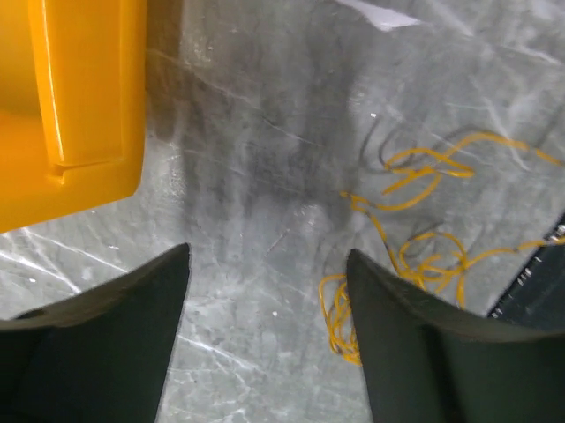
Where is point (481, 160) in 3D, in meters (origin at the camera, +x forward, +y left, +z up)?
(0.148, -0.087, 0.023)

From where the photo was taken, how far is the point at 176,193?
0.502ft

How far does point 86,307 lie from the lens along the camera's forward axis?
0.080 metres

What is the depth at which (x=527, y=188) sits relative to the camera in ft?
0.510

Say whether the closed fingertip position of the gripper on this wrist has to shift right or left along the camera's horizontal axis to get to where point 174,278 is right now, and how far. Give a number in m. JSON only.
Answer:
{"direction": "left", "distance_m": 0.034}

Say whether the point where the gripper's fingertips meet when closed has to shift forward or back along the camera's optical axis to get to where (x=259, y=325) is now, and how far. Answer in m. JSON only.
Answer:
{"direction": "forward", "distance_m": 0.045}

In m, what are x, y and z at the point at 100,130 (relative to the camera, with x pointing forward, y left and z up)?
(0.102, 0.054, 0.025)

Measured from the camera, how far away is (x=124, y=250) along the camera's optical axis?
0.548 ft

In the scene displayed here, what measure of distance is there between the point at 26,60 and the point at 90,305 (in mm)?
100

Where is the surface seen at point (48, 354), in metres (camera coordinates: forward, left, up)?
(0.060, 0.041, -0.025)

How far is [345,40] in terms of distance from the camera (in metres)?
0.124

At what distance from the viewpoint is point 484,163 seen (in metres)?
0.149

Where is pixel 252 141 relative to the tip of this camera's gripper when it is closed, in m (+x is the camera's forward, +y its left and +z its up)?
(-0.007, 0.006, 0.047)

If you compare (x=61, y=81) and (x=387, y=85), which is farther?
(x=387, y=85)

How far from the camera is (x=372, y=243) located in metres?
0.169

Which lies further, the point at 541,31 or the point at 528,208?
the point at 528,208

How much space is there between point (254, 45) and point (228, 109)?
0.084ft

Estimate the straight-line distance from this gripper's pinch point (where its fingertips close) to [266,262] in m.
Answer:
0.024

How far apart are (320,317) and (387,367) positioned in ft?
0.331

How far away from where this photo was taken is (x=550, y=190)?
0.156 meters

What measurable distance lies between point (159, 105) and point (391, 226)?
0.115m

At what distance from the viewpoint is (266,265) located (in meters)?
0.173

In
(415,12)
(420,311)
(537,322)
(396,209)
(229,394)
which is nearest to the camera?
(420,311)

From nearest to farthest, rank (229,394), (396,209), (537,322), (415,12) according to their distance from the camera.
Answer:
(415,12) → (396,209) → (537,322) → (229,394)

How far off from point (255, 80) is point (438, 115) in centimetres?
7.4

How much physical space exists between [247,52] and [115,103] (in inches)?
2.03

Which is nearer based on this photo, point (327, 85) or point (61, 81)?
point (61, 81)
